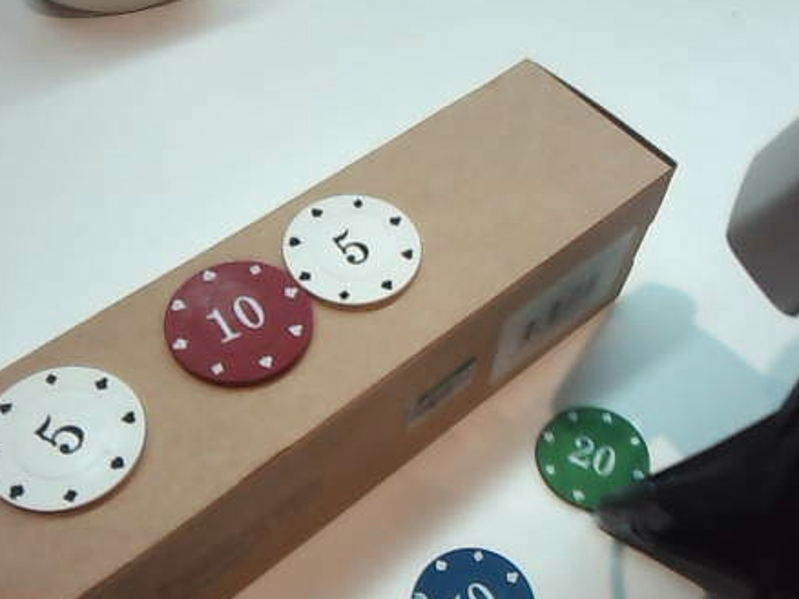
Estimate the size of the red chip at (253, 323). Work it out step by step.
Real span ≈ 3.8 cm
Edges: (165, 323), (312, 323)
Apparent span = 312 - 165 = 147 px
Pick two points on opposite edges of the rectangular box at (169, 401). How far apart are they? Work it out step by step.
Real span ≈ 8.7 cm
Edges: (101, 313), (287, 552)
Apparent span = √((287 - 101)² + (552 - 313)²) = 303 px
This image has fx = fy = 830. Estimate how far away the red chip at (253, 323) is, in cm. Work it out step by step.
Depth = focal length · real span / apparent span = 830 · 3.8 / 147 = 21.5 cm
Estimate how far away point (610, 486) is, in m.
0.28
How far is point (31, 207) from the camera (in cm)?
31.5
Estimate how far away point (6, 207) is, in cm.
31.4
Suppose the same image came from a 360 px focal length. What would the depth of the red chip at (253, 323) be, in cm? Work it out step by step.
Depth = focal length · real span / apparent span = 360 · 3.8 / 147 = 9.3 cm
